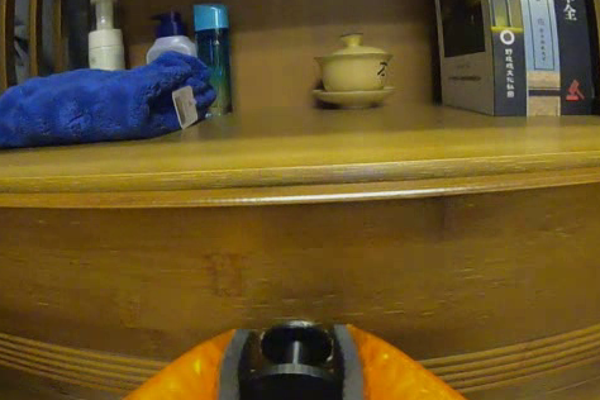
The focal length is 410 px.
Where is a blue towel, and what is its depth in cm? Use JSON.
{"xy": [87, 104], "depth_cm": 27.0}
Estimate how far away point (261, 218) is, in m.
0.16
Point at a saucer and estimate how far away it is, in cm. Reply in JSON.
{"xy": [347, 98], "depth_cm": 40.2}
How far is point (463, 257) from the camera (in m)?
0.16
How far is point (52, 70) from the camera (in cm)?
39.3
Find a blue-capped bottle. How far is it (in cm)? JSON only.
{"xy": [206, 13], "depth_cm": 41.4}
